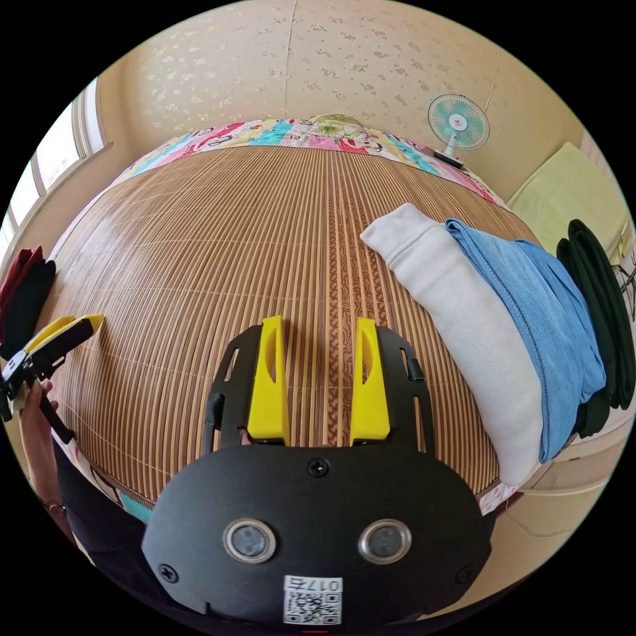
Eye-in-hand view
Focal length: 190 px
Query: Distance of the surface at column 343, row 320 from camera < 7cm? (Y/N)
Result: N
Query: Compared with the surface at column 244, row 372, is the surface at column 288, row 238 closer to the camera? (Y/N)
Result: N
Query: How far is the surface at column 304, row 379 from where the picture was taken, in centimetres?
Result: I'd say 13.5cm.
